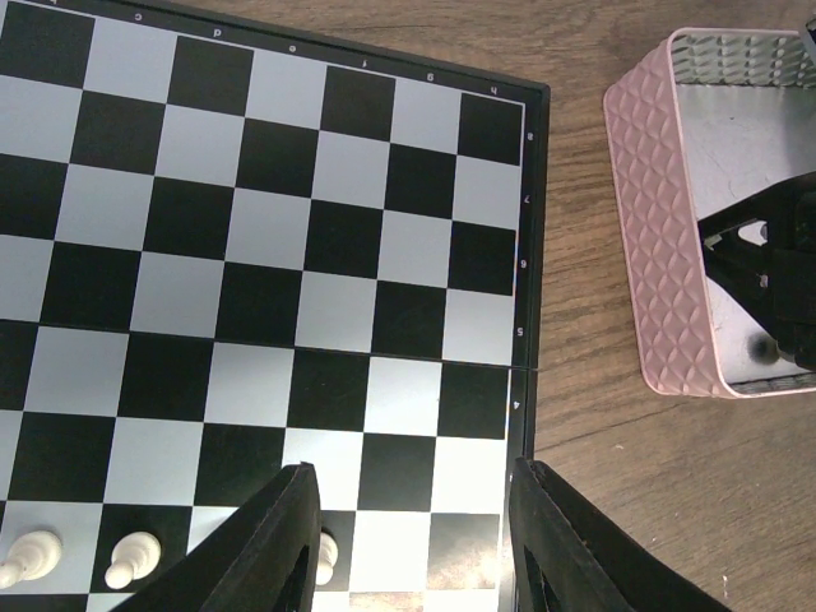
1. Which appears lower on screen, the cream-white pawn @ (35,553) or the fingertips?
The cream-white pawn @ (35,553) is lower in the photo.
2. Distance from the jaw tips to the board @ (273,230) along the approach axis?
0.132 metres from the fingertips.
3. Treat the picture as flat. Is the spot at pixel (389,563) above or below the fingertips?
In the picture, the spot at pixel (389,563) is below the fingertips.
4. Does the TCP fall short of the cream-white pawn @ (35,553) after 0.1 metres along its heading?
No
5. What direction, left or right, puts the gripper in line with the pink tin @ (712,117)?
Confirmed: right.
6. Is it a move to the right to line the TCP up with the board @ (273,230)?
No
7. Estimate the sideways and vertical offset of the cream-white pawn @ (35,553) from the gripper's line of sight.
You'd go 0.133 metres left and 0.078 metres down.
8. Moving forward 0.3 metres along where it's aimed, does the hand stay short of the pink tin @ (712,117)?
No
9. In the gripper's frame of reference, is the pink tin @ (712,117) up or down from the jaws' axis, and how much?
The gripper should go 0.053 metres up.
